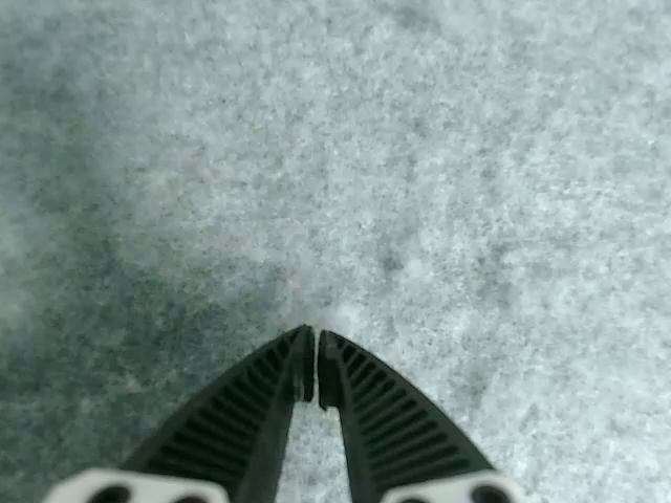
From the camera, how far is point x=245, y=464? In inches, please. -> 3.2 in
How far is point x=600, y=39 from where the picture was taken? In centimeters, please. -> 15.8 cm
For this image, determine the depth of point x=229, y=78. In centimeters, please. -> 14.3 cm
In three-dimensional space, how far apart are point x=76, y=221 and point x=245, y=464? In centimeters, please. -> 9.3 cm
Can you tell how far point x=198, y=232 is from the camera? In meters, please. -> 0.140 m
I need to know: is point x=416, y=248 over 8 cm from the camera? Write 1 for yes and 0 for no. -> 1
